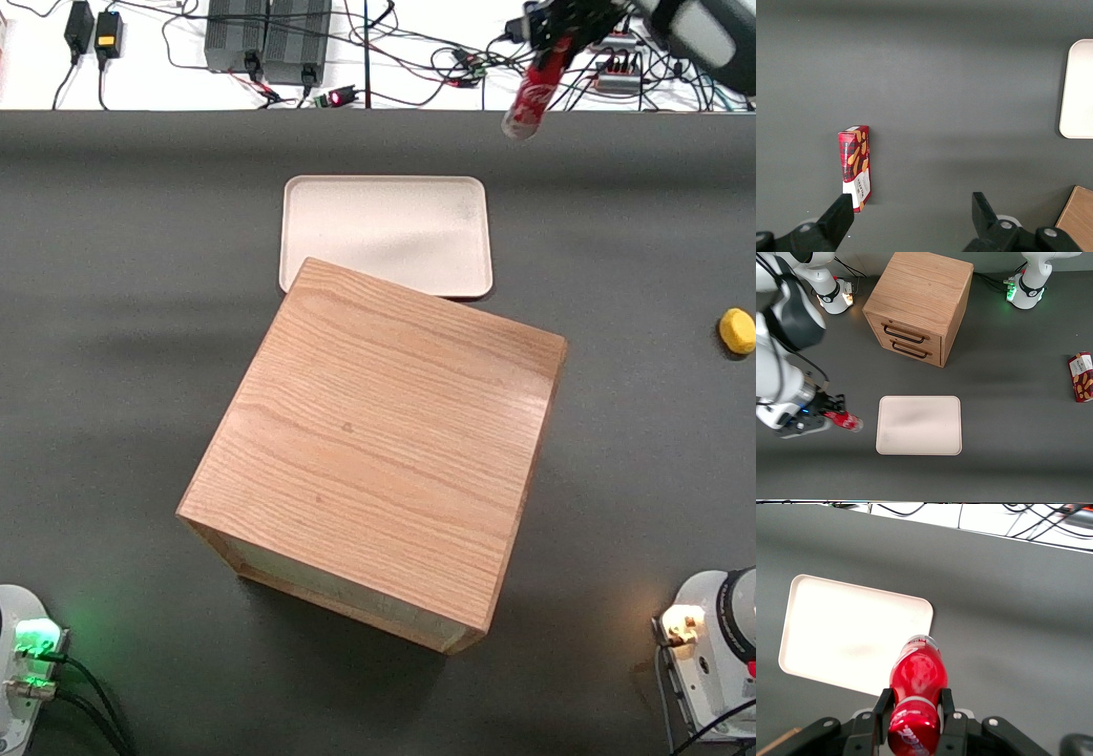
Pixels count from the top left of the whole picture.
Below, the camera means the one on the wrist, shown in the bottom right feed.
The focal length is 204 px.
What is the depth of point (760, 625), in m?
0.53
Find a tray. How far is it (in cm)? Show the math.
Pixel: (845, 635)
Edges: (843, 687), (864, 587)
Size in the image = √((864 − 843)² + (687 − 587)²) = 102 px
Real size ≈ 26.4 cm
Distance = focal length × real size ÷ size in the image = 204 × 26.4 ÷ 102 = 52.8 cm
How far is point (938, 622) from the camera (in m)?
0.50
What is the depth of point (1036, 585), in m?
0.48
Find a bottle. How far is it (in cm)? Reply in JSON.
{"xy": [916, 680], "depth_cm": 13.4}
